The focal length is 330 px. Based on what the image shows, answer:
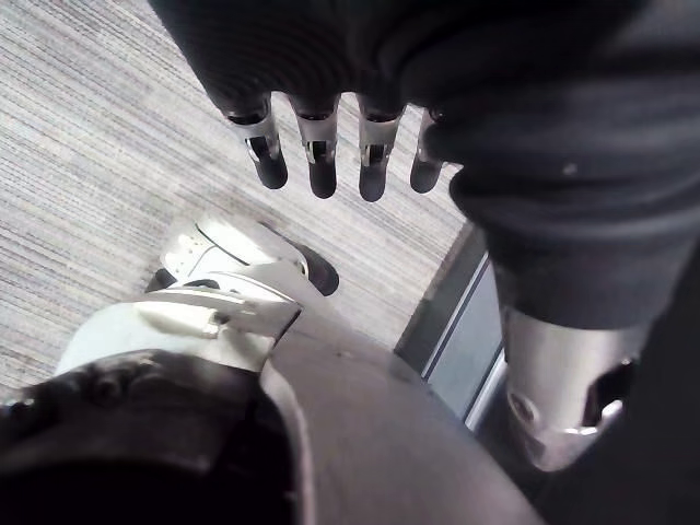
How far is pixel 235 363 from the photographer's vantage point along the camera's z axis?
111 millimetres

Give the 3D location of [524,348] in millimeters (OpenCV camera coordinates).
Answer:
(40, 18, 80)

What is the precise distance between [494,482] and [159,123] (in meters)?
0.572

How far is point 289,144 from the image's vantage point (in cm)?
53.1

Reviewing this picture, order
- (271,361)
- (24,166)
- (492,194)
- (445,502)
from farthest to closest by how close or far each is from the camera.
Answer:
1. (24,166)
2. (271,361)
3. (445,502)
4. (492,194)

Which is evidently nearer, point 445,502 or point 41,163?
point 445,502

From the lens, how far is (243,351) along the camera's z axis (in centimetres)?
11.7

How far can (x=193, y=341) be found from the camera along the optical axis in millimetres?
121

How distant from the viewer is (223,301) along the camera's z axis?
15.4cm

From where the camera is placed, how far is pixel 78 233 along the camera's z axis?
1.519 feet

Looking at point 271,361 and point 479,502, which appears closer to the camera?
point 479,502

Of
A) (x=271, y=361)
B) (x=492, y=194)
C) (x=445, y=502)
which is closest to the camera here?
(x=492, y=194)

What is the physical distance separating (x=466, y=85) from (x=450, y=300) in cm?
51.0

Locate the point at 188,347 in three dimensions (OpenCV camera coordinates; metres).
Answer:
(-0.060, 0.026, 0.118)

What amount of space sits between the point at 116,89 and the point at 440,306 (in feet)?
1.889

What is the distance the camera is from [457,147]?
6.3 centimetres

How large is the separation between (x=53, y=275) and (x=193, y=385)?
517mm

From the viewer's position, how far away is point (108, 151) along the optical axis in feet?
1.525

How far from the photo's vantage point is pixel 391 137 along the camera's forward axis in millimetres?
152

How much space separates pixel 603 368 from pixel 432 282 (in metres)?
0.554

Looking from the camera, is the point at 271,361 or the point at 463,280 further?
the point at 463,280

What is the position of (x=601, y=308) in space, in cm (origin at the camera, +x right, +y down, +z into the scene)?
(4.8, 0.7, 6.6)

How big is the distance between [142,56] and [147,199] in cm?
19.9
